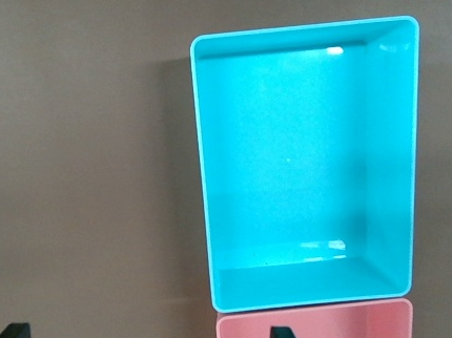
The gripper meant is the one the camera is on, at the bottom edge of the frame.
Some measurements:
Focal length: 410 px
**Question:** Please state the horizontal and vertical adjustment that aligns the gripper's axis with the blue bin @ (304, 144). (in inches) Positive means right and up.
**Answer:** [7.1, 2.9]

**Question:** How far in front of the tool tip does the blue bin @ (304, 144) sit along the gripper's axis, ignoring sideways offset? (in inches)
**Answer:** 15.4

